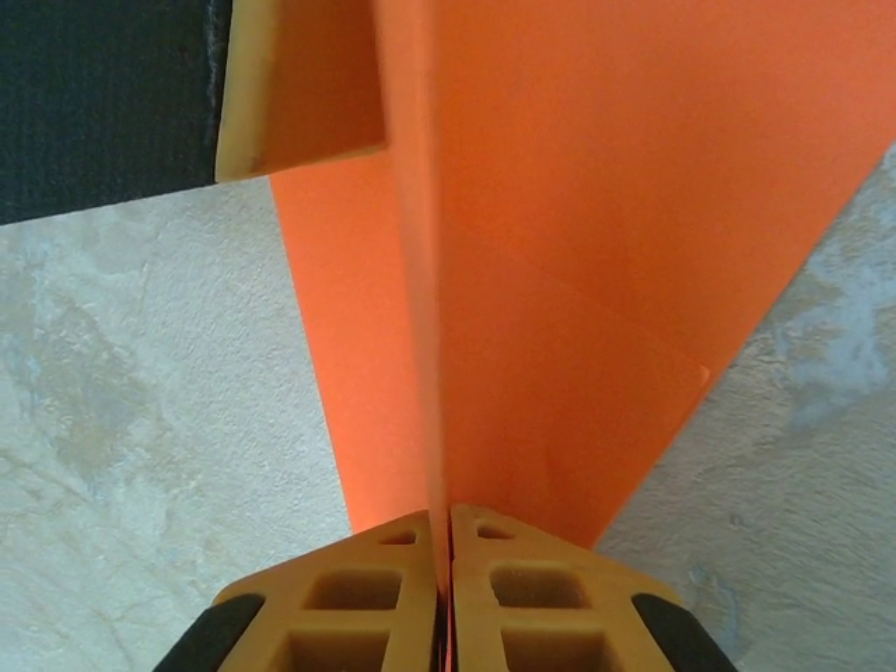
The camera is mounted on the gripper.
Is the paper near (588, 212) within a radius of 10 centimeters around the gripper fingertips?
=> yes
